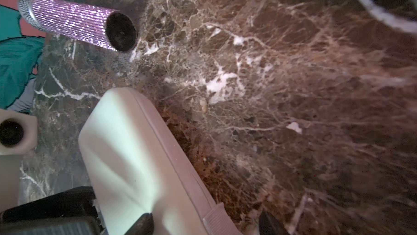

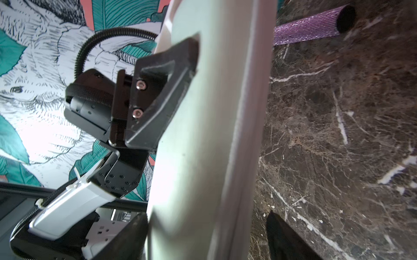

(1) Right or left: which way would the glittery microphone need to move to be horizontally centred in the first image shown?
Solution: right
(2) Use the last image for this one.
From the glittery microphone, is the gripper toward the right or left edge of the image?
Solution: left
